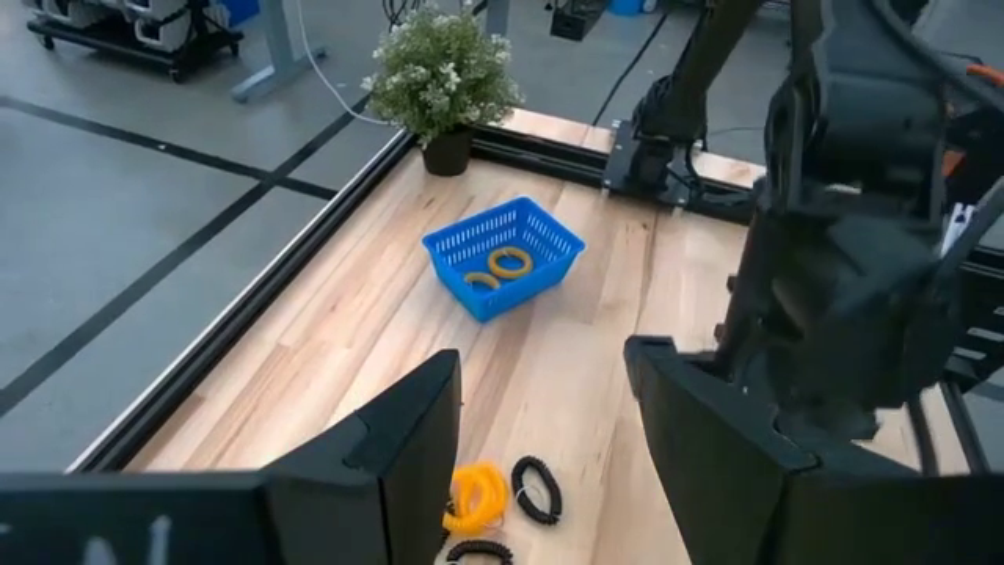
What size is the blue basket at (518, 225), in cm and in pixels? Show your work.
Physical size ≈ 15.5 cm
Edge pixels: (446, 283), (559, 225)
Size in pixels = sqrt((559 - 446)^2 + (283 - 225)^2) = 127 px
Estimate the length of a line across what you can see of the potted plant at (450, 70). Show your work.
Physical size ≈ 15.3 cm
Edge pixels: (404, 127), (481, 33)
Size in pixels = sqrt((481 - 404)^2 + (127 - 33)^2) = 122 px
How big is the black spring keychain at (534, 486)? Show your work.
Physical size ≈ 5.9 cm
Edge pixels: (521, 460), (553, 524)
Size in pixels = sqrt((553 - 521)^2 + (524 - 460)^2) = 72 px
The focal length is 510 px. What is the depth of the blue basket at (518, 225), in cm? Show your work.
Distance from the camera = focal length * physical size / size in pixels = 510 * 15.5 / 127 = 62.2 cm
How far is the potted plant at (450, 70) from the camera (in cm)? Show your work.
Distance from the camera = focal length * physical size / size in pixels = 510 * 15.3 / 122 = 64.0 cm
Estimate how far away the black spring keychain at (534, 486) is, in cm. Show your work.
Distance from the camera = focal length * physical size / size in pixels = 510 * 5.9 / 72 = 41.8 cm
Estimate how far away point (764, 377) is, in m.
0.317
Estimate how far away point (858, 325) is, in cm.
22.7
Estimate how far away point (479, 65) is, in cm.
63.6
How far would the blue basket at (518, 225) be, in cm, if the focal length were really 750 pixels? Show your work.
Distance from the camera = focal length * physical size / size in pixels = 750 * 15.5 / 127 = 91.5 cm
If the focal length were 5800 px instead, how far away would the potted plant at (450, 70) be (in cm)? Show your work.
Distance from the camera = focal length * physical size / size in pixels = 5800 * 15.3 / 122 = 727.4 cm
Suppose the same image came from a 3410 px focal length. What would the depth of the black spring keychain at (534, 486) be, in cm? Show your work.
Distance from the camera = focal length * physical size / size in pixels = 3410 * 5.9 / 72 = 279.4 cm
